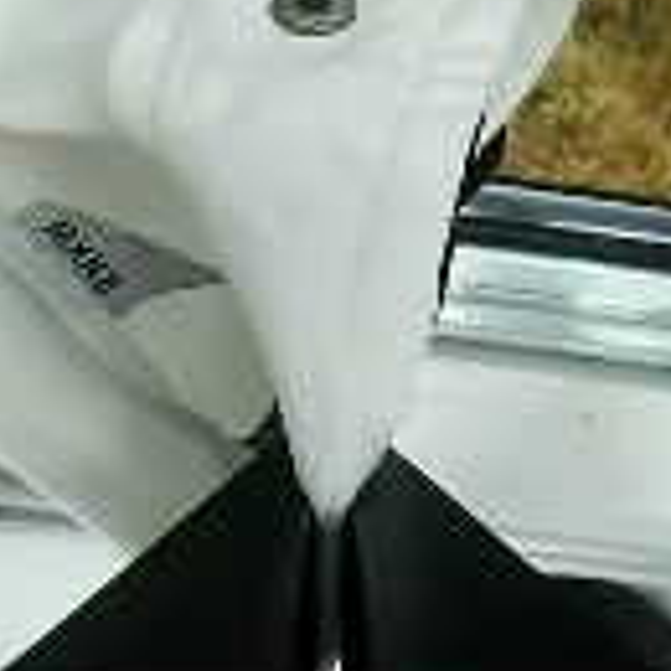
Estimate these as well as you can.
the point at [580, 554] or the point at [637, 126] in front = The point at [637, 126].
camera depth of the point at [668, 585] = 18.7 inches.
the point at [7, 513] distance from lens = 18.7 inches.
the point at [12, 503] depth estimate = 18.6 inches.
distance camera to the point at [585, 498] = 18.5 inches.
